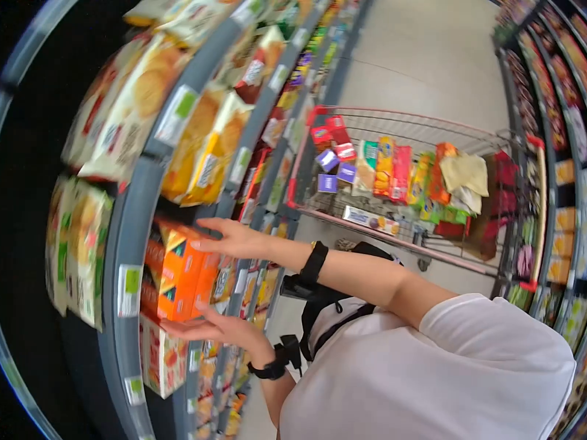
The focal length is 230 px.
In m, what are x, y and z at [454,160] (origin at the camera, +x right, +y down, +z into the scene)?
(0.480, -0.182, 0.536)

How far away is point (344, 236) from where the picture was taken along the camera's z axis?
4.009 feet

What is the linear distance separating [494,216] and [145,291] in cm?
96.4

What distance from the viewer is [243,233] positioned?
340 millimetres

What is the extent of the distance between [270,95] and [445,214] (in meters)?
0.66

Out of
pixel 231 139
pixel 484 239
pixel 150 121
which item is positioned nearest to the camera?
pixel 150 121

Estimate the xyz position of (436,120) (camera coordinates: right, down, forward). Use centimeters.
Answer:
(43.1, -30.9, 54.3)

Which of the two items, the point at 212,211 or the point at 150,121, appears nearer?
the point at 150,121

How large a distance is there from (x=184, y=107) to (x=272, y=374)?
430 millimetres

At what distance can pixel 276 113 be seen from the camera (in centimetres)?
65.2

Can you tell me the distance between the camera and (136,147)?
22.2 centimetres

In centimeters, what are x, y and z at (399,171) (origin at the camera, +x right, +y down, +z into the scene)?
(36.9, -17.2, 72.0)

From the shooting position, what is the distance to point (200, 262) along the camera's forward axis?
39.1cm

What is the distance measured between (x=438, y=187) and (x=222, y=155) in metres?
0.62

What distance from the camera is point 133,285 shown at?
0.25 metres

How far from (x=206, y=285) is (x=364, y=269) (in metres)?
0.31

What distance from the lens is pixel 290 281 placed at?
34.4cm

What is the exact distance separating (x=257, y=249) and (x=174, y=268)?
0.516 ft

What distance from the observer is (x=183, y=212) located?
0.48 meters

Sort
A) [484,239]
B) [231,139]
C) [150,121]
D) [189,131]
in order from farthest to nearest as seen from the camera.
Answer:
[484,239] → [231,139] → [189,131] → [150,121]

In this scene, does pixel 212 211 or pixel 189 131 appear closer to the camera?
pixel 189 131

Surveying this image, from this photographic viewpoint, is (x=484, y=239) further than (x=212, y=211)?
Yes

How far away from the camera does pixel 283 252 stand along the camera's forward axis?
32.6 cm
